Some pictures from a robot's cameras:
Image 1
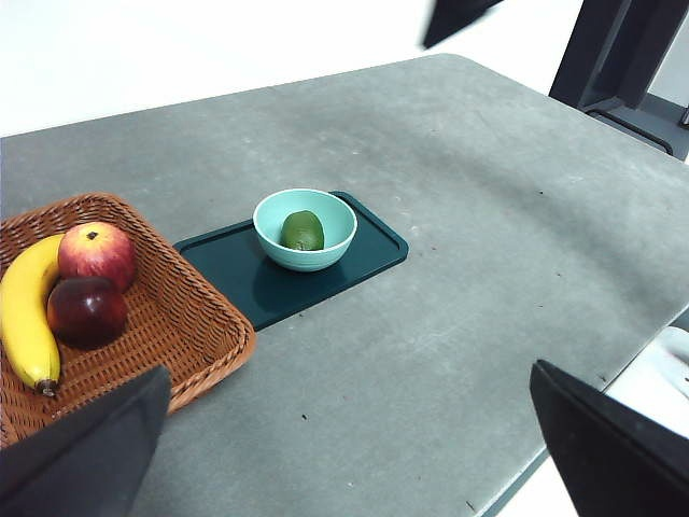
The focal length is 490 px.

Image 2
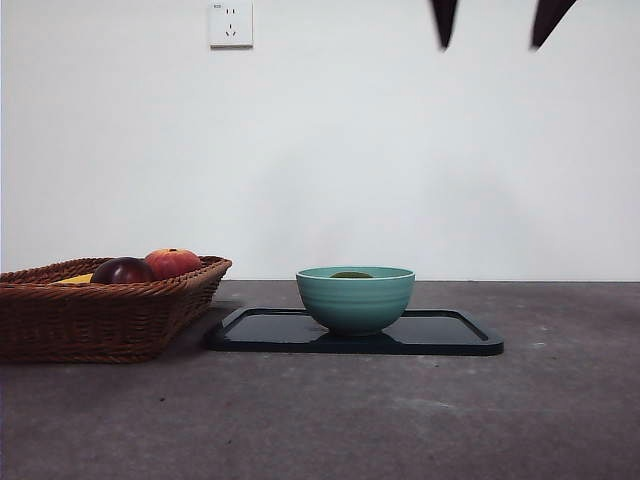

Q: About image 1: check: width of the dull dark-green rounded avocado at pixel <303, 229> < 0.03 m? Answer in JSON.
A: {"value": false}
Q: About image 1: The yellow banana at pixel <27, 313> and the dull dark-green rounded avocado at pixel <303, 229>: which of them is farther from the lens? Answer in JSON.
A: {"value": "dull dark-green rounded avocado"}
